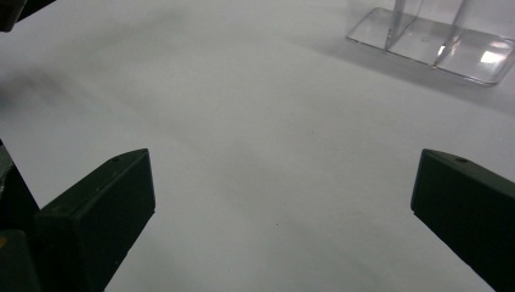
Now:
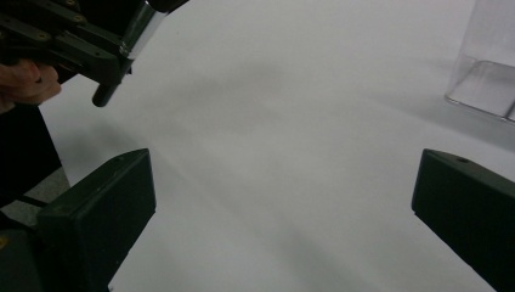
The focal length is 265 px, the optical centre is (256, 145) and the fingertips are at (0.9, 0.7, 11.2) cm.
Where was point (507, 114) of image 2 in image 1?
[386, 47]
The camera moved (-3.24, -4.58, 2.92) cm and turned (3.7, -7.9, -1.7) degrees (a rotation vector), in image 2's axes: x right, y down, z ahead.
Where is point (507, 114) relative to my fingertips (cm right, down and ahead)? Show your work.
Same point in image 1: (386, 47)
Lens distortion: small
Corrected for the turn = (386, 47) rotated by (-3.7, 7.9, 1.7) degrees = (434, 64)
Disparity in x = 434 − 507 = -73 px
Pixels from centre = 434 − 256 = 178 px
Depth = (focal length × move right − pixels from centre × move ahead) / disparity = (265 × (-3.24) − 178 × 2.92) / (-73) = (-858.6 − 519.76) / (-73) = -1378.36 / (-73) = 18.9 cm
Right of the camera = (x − centre x) × depth / focal length = (507 − 256) × 18.9 / 265 = 17.9 cm
Down from the camera = (y − centre y) × depth / focal length = (114 − 145) × 18.9 / 265 = -2.2 cm
Offset = (right, down, depth) − fingertips = (17.9, -2.2, 18.9) − (0.9, 0.7, 11.2) = (17.0, -2.9, 7.7) cm
Between the fingers? no
